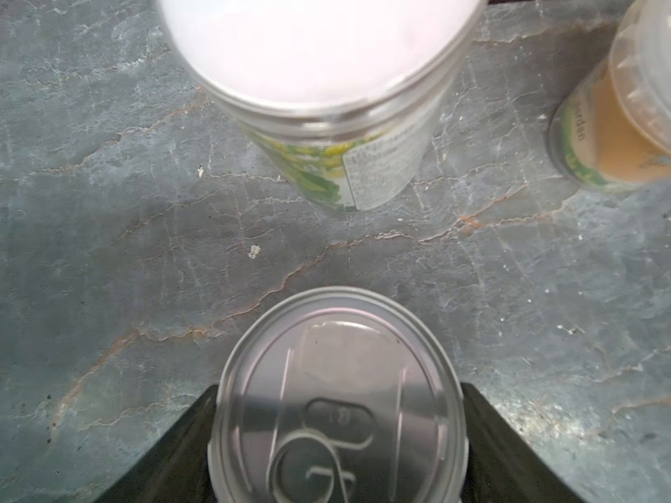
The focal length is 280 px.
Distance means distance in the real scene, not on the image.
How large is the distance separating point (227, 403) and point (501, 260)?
0.136 meters

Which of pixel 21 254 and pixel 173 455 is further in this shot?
pixel 21 254

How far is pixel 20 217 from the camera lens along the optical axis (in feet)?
0.604

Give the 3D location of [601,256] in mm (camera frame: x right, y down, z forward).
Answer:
(131, 2, 138)

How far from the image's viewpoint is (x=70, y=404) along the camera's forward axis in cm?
16.7

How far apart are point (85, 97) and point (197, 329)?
167 millimetres

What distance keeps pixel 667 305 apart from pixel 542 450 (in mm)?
87

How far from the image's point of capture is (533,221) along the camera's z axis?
0.143 metres

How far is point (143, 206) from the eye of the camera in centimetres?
17.3

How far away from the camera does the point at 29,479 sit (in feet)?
0.545

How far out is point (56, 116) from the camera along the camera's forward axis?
18.8 centimetres

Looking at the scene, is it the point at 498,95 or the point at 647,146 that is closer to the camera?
the point at 647,146

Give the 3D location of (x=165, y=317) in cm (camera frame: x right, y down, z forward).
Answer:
(-9.9, 3.6, 16.4)

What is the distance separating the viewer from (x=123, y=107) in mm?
181

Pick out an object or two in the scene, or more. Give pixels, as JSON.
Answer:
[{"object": "held tin", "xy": [334, 348]}]

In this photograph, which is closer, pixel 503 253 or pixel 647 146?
pixel 647 146

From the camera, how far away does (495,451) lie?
0.066 m

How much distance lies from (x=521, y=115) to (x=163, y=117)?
0.211 meters
